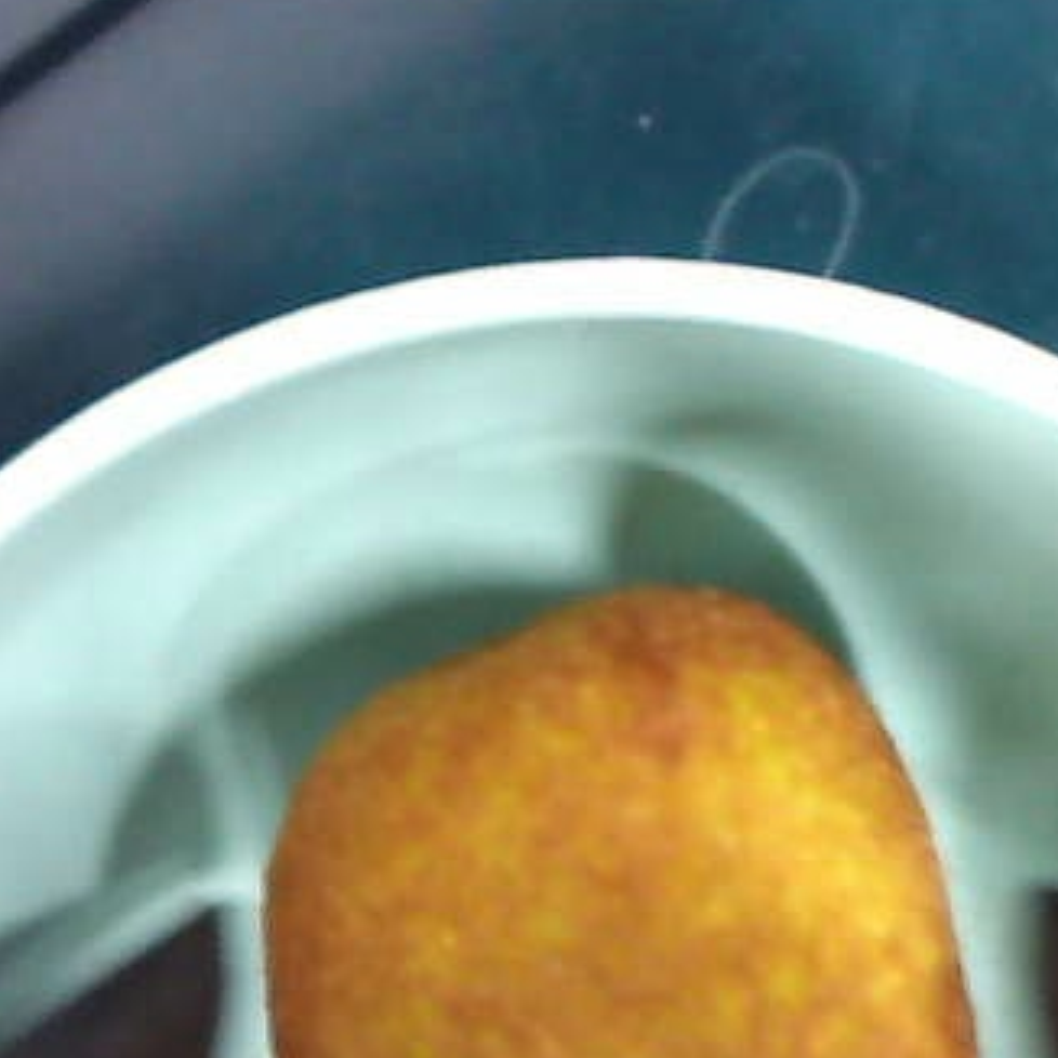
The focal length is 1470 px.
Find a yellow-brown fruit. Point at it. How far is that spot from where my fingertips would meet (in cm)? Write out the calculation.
Where the fingertips would meet: at (650, 931), depth: about 12.3 cm
Yellow-brown fruit: at (631, 981), depth: about 10.1 cm
Forward = object depth - fingertip depth = 10.1 - 12.3 = -2.2 cm
Right of the fingertips: about -0.2 cm
Down from the fingertips: about -0.2 cm
Distance = sqrt(forward^2 + right^2 + down^2) = sqrt((-2.2)^2 + (-0.2)^2 + (-0.2)^2) = 2.2 cm
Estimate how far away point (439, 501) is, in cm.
13.6
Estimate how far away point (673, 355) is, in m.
0.104
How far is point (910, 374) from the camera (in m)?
0.092
